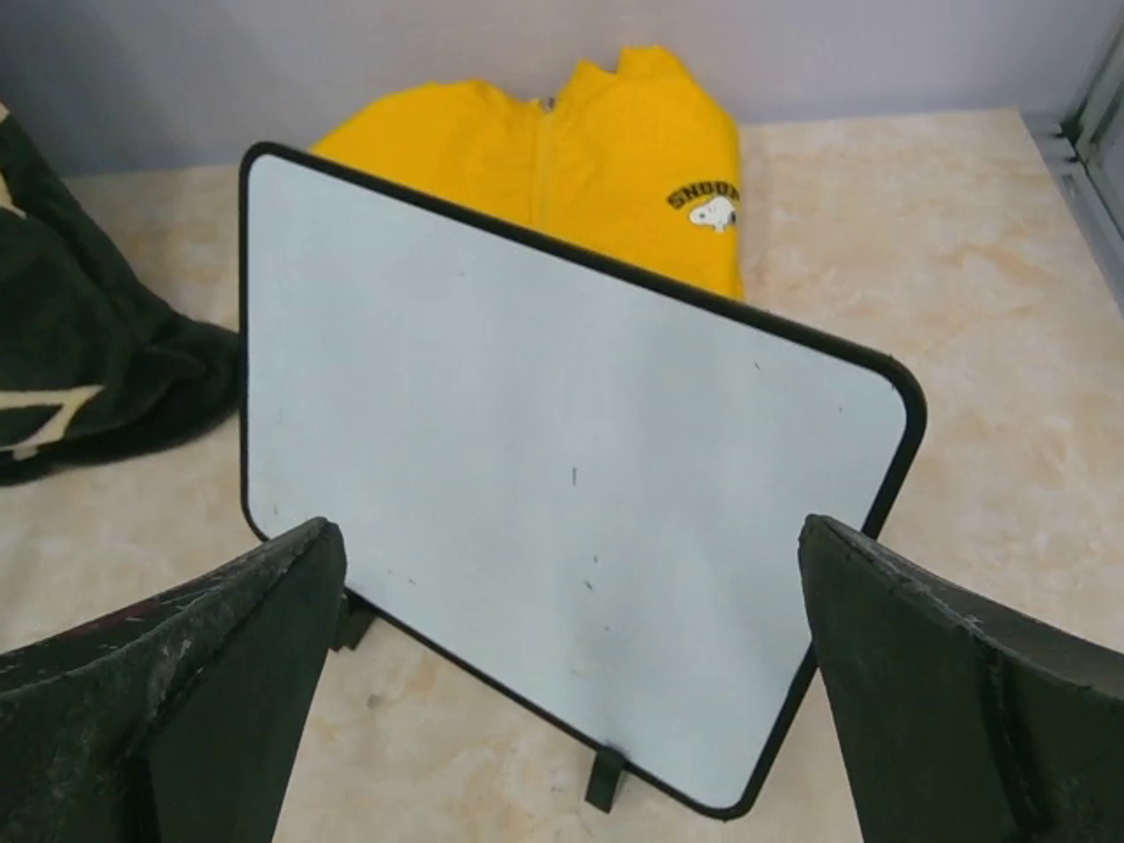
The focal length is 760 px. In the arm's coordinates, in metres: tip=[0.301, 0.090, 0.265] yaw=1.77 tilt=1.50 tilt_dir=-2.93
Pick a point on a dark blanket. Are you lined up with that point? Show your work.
Dark blanket: pixel (30, 367)
Spot straight below the gripper: (628, 772)
Error right in the image ~ -0.337 m
Error up in the image ~ 0.211 m
Image right, in the arm's axes = (cos(yaw), sin(yaw)) = (cos(1.77), sin(1.77)) = (-0.198, 0.980)
Image up, in the arm's axes = (-sin(yaw), cos(yaw)) = (-0.980, -0.198)
Move = error right * image right + error up * image up = -0.337 * (-0.198, 0.980) + 0.211 * (-0.980, -0.198) = (-0.140, -0.372) m
Target = tip + move = (0.301, 0.090) + (-0.140, -0.372) = (0.161, -0.282) m
Distance to move = sqrt((-0.140)**2 + (-0.372)**2) = 0.397 m
Lined up (within 0.02 m)? 0.397 >= 0.02, so no
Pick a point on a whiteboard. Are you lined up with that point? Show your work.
Whiteboard: pixel (568, 434)
Spot straight below the gripper: (628, 772)
Error right in the image ~ -0.014 m
Error up in the image ~ 0.096 m
Image right, in the arm's axes = (cos(yaw), sin(yaw)) = (cos(1.77), sin(1.77)) = (-0.198, 0.980)
Image up, in the arm's axes = (-sin(yaw), cos(yaw)) = (-0.980, -0.198)
Move = error right * image right + error up * image up = -0.014 * (-0.198, 0.980) + 0.096 * (-0.980, -0.198) = (-0.091, -0.033) m
Target = tip + move = (0.301, 0.090) + (-0.091, -0.033) = (0.210, 0.057) m
Distance to move = sqrt((-0.091)**2 + (-0.033)**2) = 0.097 m
Lined up (within 0.02 m)? 0.097 >= 0.02, so no
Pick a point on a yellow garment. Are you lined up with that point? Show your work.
Yellow garment: pixel (605, 165)
Spot straight below the gripper: (628, 772)
Error right in the image ~ -0.004 m
Error up in the image ~ 0.371 m
Image right, in the arm's axes = (cos(yaw), sin(yaw)) = (cos(1.77), sin(1.77)) = (-0.198, 0.980)
Image up, in the arm's axes = (-sin(yaw), cos(yaw)) = (-0.980, -0.198)
Move = error right * image right + error up * image up = -0.004 * (-0.198, 0.980) + 0.371 * (-0.980, -0.198) = (-0.363, -0.077) m
Target = tip + move = (0.301, 0.090) + (-0.363, -0.077) = (-0.062, 0.013) m
Distance to move = sqrt((-0.363)**2 + (-0.077)**2) = 0.371 m
Lined up (within 0.02 m)? 0.371 >= 0.02, so no
